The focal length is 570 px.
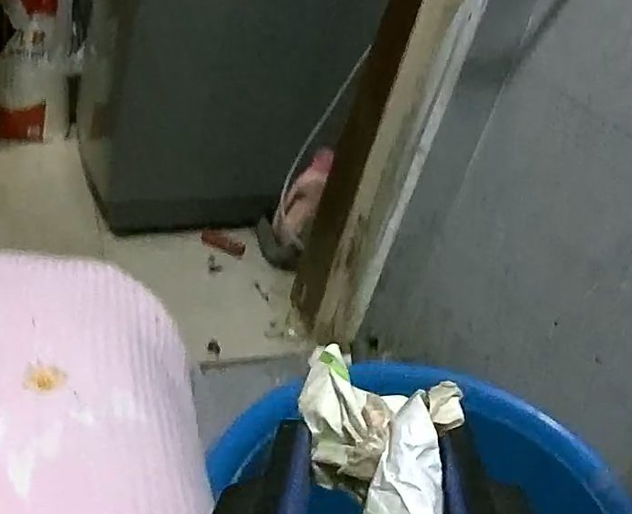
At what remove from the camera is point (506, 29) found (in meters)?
0.725

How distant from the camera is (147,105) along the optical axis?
3.201 ft

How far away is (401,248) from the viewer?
916 mm

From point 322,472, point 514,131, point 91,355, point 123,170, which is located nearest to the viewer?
point 322,472

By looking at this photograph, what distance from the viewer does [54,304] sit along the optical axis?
8.13 inches

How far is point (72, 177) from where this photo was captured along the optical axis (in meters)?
1.281

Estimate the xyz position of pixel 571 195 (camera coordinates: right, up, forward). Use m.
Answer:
(0.332, 0.085, 0.682)

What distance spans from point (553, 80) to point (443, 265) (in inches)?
14.00

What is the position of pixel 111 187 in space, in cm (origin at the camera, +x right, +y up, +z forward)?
(-40.2, 13.9, 104.7)

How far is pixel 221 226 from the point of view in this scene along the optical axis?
1234mm

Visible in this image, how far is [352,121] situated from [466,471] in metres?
0.830

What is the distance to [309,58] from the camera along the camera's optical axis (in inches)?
41.70

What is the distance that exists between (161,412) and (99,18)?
122.3 centimetres

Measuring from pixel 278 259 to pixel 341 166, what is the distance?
0.325m

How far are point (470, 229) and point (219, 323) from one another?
1.517 ft

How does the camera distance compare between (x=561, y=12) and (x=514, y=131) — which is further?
(x=514, y=131)

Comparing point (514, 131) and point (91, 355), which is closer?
point (91, 355)

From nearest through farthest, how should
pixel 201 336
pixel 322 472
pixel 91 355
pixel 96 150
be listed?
pixel 322 472 → pixel 91 355 → pixel 201 336 → pixel 96 150

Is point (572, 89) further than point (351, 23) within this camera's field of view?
No

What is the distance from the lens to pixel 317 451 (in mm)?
110

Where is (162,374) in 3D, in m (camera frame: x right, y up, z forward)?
(-0.059, -0.044, 0.205)

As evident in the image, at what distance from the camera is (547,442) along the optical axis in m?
0.336

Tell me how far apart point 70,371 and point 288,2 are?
94.5 centimetres
